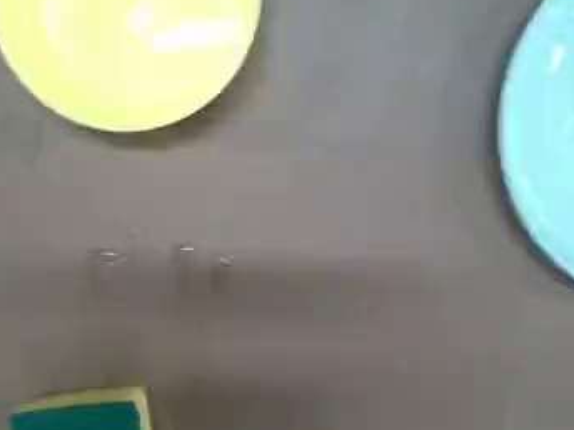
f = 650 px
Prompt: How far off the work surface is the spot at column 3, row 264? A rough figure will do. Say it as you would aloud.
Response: zero centimetres

